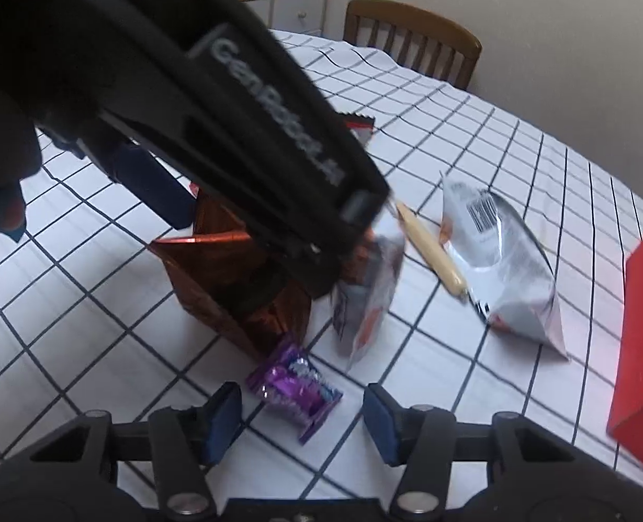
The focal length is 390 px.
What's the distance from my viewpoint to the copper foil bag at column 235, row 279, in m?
approximately 0.148m
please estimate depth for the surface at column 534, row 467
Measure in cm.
approximately 5.9cm
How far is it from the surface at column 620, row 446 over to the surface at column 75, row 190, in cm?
approximately 41.0cm
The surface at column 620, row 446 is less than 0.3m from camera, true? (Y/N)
Y
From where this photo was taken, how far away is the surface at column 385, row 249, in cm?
approximately 13.8cm
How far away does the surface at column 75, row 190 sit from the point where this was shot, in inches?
approximately 9.7in
